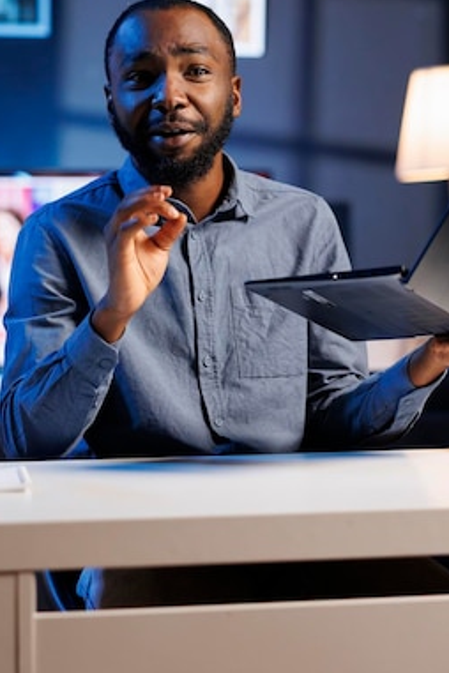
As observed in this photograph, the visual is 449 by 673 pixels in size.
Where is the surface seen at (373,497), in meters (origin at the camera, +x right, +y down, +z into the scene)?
(0.13, 0.14, 1.44)

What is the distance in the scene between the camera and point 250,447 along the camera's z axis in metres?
2.03

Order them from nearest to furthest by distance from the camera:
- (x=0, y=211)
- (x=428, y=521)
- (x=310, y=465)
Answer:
(x=428, y=521) < (x=310, y=465) < (x=0, y=211)

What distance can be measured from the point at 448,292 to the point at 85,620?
0.59 meters

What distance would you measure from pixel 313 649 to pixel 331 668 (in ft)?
0.08

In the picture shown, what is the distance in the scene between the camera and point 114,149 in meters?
6.56

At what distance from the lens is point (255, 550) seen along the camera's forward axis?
133 centimetres

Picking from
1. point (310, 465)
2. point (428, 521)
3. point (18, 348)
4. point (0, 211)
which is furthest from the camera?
point (0, 211)

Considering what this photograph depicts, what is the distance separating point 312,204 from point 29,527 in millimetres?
1053

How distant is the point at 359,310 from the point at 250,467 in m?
0.22

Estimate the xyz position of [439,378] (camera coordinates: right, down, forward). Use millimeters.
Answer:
(257, 51, 1954)

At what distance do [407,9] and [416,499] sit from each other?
566 centimetres

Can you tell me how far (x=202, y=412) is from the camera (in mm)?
2026

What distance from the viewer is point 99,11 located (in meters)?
6.57

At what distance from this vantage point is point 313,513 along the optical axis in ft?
4.39

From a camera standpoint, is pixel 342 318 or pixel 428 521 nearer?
pixel 428 521

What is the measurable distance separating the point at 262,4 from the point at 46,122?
3.37 feet

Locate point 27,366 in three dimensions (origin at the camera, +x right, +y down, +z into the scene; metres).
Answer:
(-0.24, 0.04, 2.00)

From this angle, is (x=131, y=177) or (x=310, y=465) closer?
(x=310, y=465)

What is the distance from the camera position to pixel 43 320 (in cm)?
202

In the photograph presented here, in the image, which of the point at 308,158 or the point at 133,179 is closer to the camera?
the point at 133,179

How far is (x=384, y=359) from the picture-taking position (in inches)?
177

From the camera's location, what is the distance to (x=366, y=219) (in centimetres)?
677
